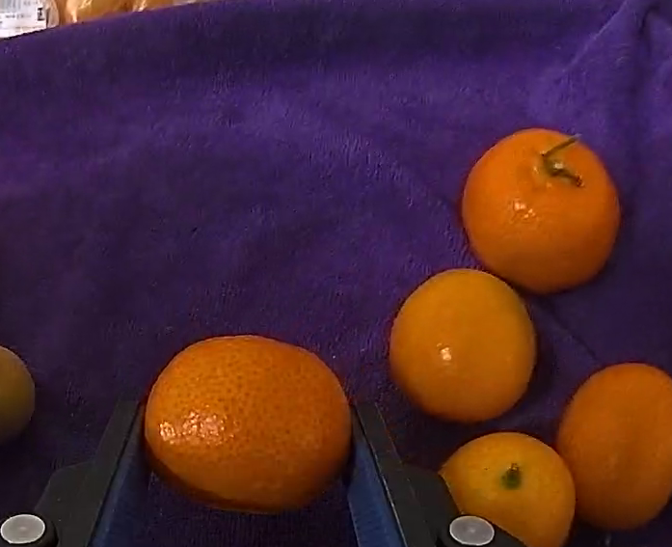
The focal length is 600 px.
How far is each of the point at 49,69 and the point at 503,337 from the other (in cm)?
20.5

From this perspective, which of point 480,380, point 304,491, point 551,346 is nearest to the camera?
point 304,491

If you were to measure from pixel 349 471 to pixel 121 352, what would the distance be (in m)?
0.080

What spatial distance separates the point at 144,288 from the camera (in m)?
0.169

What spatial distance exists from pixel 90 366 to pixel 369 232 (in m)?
0.089

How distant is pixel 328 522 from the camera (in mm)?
126

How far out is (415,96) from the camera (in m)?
0.209

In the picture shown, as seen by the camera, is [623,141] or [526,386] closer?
[526,386]

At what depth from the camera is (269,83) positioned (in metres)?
0.219

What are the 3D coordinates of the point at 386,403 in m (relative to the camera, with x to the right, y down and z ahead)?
(0.013, 0.031, 0.142)

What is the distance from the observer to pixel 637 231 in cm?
16.7

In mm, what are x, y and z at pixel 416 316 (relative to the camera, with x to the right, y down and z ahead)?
(18, 10, 131)

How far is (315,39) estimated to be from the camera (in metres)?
0.212

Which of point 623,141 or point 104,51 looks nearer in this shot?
point 623,141

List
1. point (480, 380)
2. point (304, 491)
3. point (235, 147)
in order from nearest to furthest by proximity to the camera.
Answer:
1. point (304, 491)
2. point (480, 380)
3. point (235, 147)

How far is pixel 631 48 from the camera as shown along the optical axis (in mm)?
182

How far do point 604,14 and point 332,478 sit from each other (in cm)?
19.1

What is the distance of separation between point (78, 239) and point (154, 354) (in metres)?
0.056

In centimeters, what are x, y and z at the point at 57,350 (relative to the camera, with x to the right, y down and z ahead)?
(-8.0, 2.3, 15.7)

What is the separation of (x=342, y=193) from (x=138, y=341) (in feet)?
0.250

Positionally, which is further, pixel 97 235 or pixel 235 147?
pixel 235 147

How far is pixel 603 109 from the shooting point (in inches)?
7.27

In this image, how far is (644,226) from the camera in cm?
16.7
